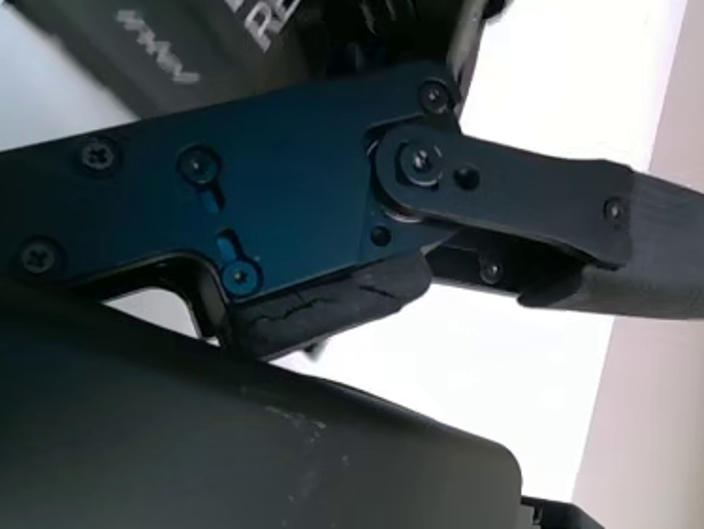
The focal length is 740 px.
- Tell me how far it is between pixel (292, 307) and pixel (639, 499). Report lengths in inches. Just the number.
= 22.0
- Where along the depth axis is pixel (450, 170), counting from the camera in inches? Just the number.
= 3.5
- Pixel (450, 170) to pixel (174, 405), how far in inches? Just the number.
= 1.7
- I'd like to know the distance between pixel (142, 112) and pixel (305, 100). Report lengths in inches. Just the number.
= 4.5
